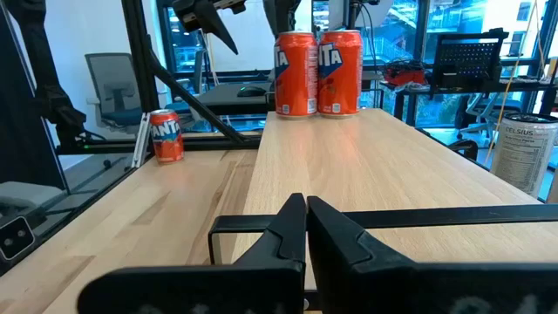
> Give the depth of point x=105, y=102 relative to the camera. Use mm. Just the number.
2468
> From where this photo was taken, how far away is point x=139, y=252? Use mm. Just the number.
375
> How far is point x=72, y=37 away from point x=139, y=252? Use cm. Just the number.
274.3
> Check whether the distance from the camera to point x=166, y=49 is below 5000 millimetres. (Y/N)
Y
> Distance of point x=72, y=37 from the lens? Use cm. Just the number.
232.4
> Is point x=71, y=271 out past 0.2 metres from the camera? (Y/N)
Y
